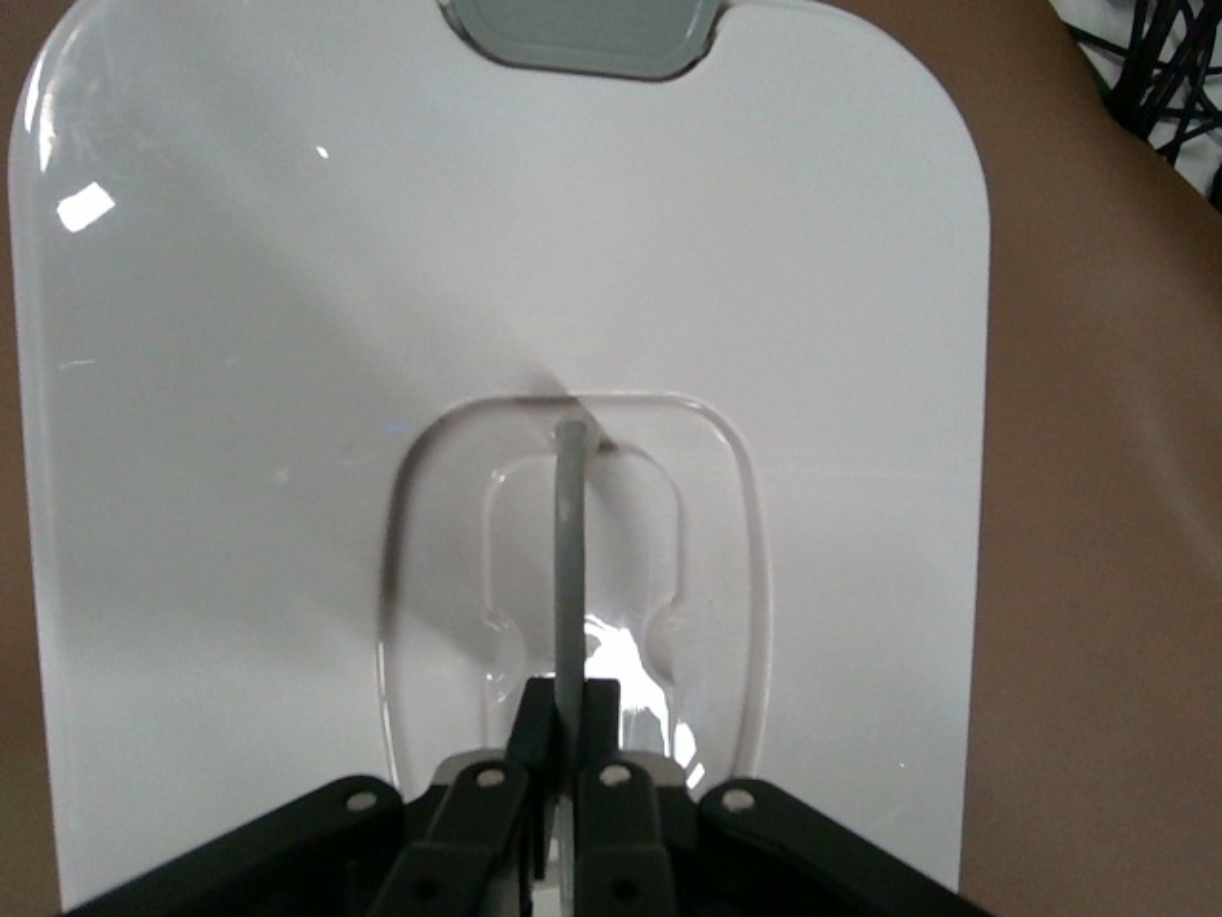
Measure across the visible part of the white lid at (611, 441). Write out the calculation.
Physical span ≈ 26.0 cm
Edge pixels: (25, 454), (982, 434)
Span in pixels = √((982 − 25)² + (454 − 434)²) = 957 px
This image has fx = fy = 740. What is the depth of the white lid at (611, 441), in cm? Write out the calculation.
Depth = focal length × physical span ÷ span in pixels = 740 × 26.0 ÷ 957 = 20.1 cm
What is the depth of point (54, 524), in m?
0.18
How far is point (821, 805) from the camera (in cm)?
22.2
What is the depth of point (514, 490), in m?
0.21
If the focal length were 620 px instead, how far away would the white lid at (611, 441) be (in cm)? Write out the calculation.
Depth = focal length × physical span ÷ span in pixels = 620 × 26.0 ÷ 957 = 16.8 cm
